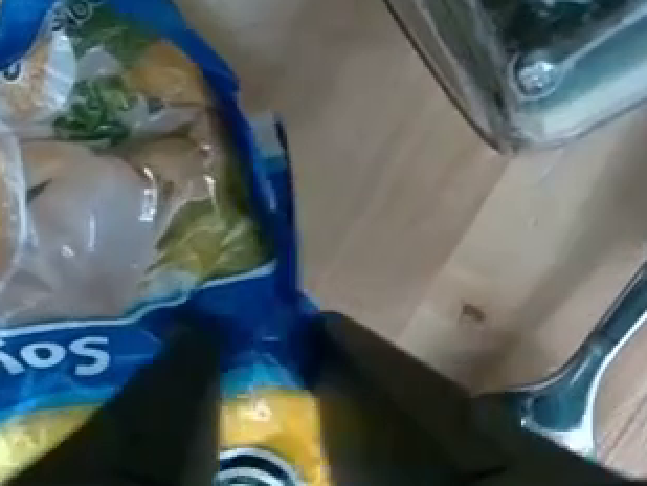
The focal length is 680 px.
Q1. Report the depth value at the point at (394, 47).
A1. About 4.6 inches

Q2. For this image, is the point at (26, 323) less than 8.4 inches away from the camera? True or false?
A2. True

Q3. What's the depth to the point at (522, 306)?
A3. About 5.1 inches

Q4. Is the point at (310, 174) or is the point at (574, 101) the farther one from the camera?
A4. The point at (310, 174)

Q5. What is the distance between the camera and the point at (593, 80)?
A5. About 2.8 inches

